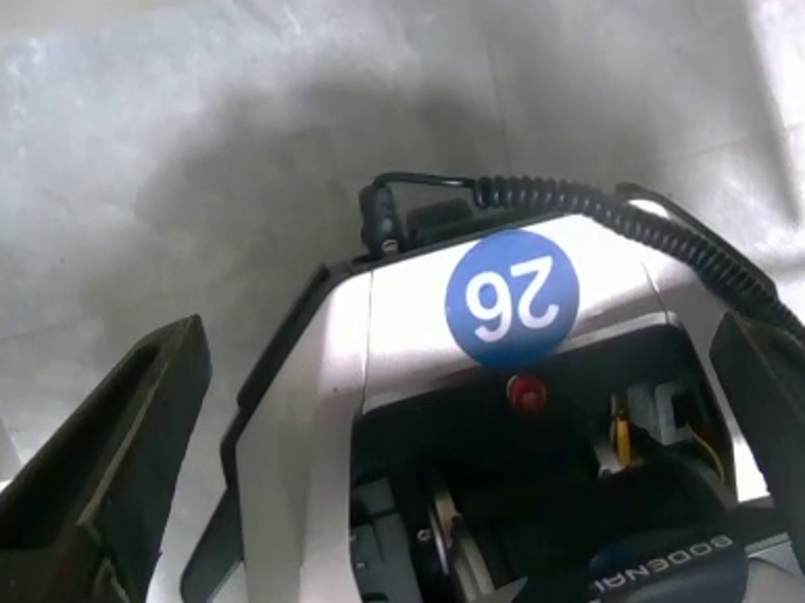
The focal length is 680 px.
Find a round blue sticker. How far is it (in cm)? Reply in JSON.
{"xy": [511, 293], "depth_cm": 48.3}
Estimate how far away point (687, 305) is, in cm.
51.6
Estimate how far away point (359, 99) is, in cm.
64.3
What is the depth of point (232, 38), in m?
0.60
